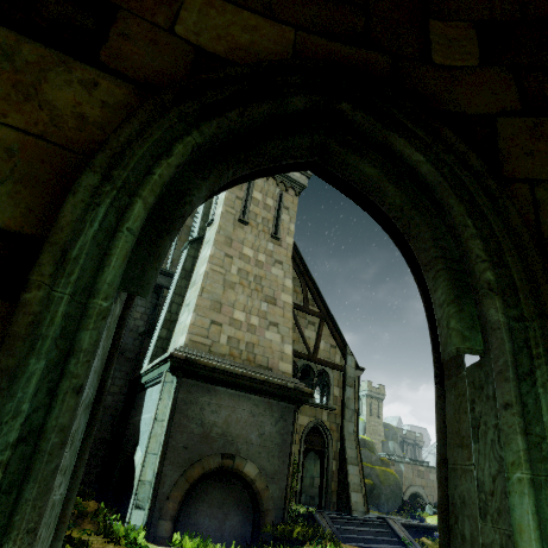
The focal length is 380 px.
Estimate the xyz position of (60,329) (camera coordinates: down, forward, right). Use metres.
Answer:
(0.17, 1.11, -0.63)

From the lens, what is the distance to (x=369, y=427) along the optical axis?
54654 mm

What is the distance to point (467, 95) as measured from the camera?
80.7 inches

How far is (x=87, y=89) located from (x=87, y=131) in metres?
0.19

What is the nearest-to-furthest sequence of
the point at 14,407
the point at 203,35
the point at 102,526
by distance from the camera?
the point at 14,407 → the point at 203,35 → the point at 102,526

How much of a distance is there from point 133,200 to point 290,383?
1278 centimetres

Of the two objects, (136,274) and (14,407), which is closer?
(14,407)

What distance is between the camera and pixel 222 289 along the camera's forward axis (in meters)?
14.0

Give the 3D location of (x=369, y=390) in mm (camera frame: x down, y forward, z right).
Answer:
(18243, 57032, 14701)

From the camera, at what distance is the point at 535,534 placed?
1064 mm

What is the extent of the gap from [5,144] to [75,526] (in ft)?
38.4

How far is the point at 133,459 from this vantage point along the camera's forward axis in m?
11.8

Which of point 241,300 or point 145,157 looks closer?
point 145,157

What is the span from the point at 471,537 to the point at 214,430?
10.8m

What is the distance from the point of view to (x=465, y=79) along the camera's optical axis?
211 centimetres

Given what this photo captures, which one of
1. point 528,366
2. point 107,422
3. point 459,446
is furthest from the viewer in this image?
point 107,422

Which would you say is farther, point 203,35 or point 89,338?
point 203,35

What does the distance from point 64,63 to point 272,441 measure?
12.3 m

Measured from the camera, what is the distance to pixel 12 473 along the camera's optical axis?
0.93 m

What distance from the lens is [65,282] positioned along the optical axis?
3.79 feet

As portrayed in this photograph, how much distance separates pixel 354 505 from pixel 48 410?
17.4 m

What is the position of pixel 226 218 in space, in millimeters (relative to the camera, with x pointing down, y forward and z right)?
(-2137, 15589, -1902)

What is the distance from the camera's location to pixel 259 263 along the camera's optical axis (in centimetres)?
1552
